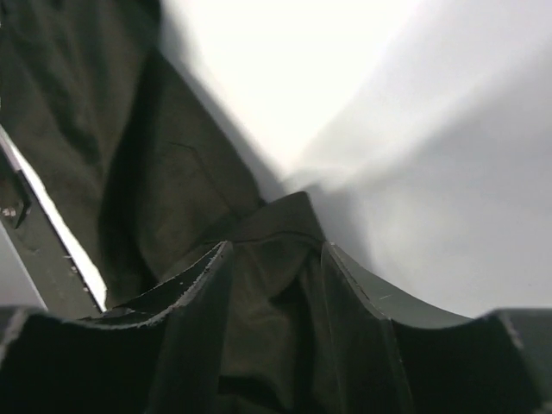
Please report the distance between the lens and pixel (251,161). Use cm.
21.6 centimetres, roughly.
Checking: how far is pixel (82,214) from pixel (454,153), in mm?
About 342 millimetres.
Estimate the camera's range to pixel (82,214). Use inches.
Estimated at 13.5 inches.
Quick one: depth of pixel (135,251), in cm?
That's 26.5 centimetres.
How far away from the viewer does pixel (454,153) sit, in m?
0.154 metres, roughly.
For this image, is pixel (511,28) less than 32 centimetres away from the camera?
Yes
